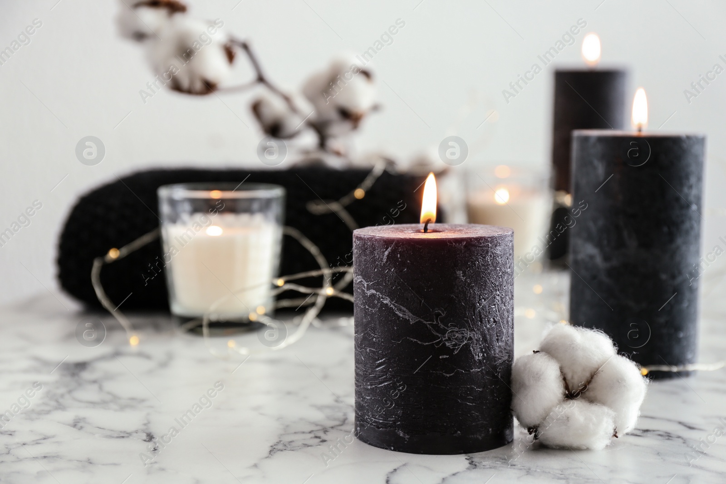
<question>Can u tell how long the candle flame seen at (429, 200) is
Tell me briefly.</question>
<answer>That's around 2.1 cm.</answer>
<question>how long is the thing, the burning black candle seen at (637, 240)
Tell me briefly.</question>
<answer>Probably 14.0 cm.</answer>
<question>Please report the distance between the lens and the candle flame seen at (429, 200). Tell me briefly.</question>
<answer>I'd say 48.1 cm.</answer>
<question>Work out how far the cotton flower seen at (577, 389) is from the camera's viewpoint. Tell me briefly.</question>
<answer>Estimated at 48.3 cm.</answer>
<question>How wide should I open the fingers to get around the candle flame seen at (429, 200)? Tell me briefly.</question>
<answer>The candle flame seen at (429, 200): about 0.6 cm.</answer>
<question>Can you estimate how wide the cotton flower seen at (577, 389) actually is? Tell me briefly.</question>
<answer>I'd put it at 5.5 cm.</answer>
